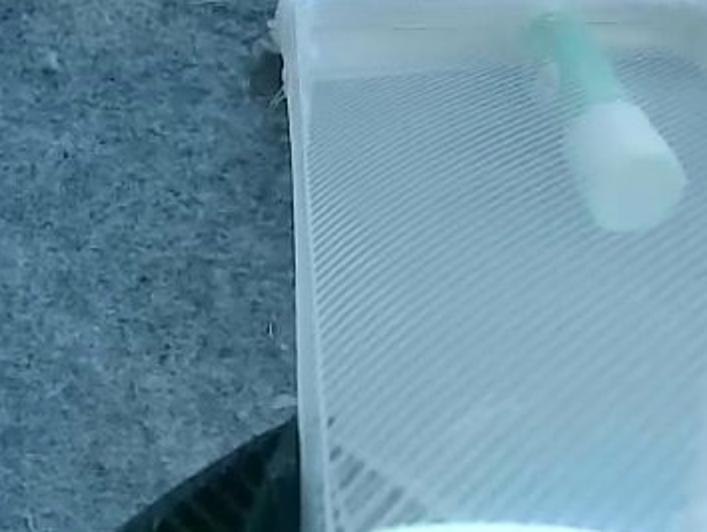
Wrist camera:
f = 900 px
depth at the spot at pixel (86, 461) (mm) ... 249
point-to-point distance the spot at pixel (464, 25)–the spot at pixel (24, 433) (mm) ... 165
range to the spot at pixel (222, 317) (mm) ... 255
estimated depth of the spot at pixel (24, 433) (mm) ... 251
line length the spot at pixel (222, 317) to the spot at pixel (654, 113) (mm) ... 127
